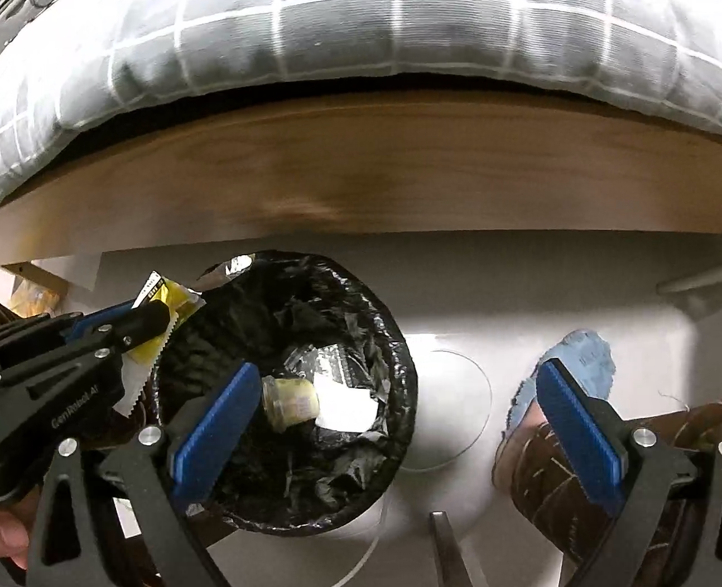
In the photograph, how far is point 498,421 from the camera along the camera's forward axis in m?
0.492

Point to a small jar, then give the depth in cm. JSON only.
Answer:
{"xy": [289, 401], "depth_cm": 46.8}

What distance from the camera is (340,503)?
272 millimetres

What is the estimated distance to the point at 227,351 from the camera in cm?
42.0

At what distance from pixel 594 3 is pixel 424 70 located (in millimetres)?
89

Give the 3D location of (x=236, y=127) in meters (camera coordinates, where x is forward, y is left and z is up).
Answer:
(0.181, 0.078, 0.098)

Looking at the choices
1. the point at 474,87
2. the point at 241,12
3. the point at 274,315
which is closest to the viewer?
the point at 241,12

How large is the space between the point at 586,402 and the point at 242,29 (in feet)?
0.598

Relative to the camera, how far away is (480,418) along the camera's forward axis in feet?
1.632

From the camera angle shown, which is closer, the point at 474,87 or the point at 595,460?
the point at 595,460

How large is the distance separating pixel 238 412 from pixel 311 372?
0.428 metres

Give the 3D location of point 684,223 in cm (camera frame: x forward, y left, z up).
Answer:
(25.0, -35.9, 7.2)

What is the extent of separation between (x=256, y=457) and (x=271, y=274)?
0.241 metres

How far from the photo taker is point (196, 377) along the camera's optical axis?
1.232ft

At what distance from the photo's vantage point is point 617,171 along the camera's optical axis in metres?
0.192

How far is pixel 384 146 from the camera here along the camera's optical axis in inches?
7.82

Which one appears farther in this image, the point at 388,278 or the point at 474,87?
the point at 388,278

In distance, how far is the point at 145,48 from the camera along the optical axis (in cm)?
10.8
